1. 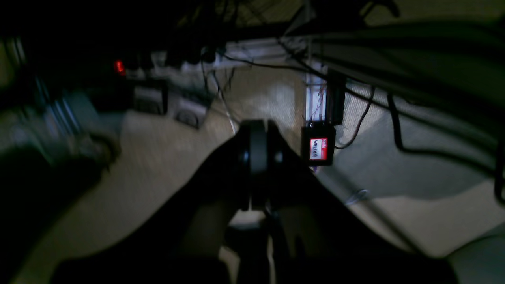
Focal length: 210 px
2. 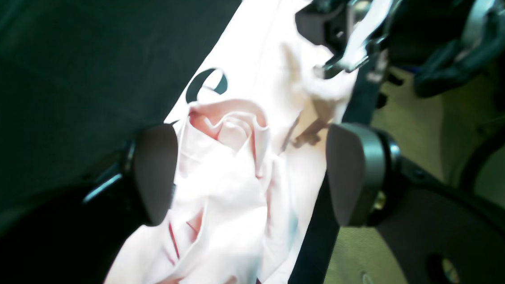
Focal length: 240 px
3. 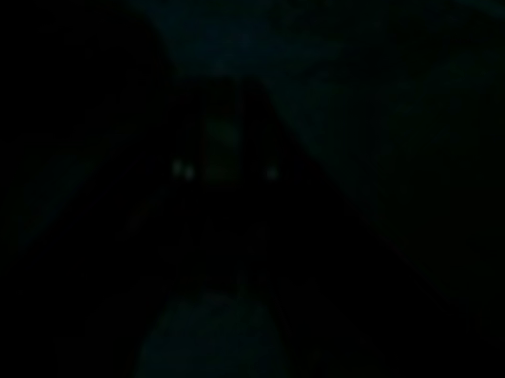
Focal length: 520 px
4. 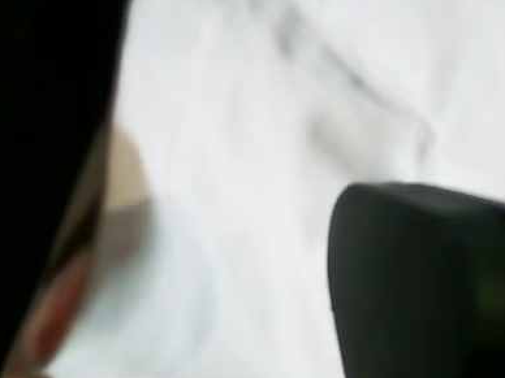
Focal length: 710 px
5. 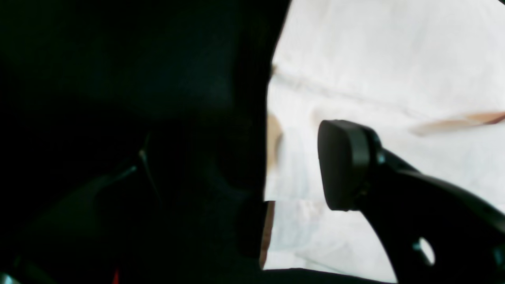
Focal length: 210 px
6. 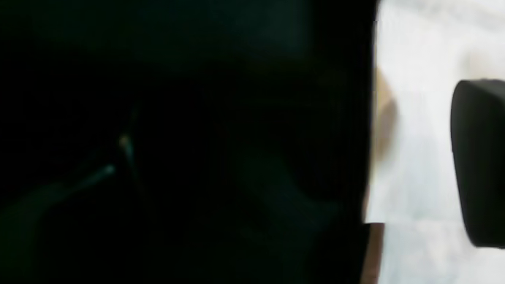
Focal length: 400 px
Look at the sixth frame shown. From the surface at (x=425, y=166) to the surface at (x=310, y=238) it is 0.06 m.
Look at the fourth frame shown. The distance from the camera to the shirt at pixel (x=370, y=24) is 0.18 m.
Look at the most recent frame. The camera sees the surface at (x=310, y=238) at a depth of 0.18 m.
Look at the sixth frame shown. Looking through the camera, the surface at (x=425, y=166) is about 0.14 m away.
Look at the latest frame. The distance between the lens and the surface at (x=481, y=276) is 0.15 m.
